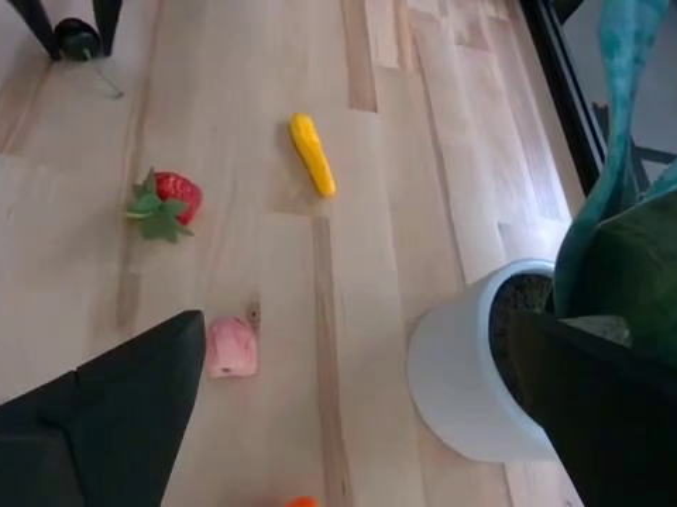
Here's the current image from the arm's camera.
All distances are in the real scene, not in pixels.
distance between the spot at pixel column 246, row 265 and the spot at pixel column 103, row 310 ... 7.8 centimetres
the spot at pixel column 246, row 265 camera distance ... 26.6 centimetres
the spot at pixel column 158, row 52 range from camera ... 30.8 centimetres
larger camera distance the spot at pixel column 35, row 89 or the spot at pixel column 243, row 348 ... The spot at pixel column 35, row 89
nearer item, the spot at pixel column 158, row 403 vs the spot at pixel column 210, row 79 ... The spot at pixel column 158, row 403
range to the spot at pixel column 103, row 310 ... 23.0 centimetres
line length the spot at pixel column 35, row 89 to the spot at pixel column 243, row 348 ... 20.2 centimetres
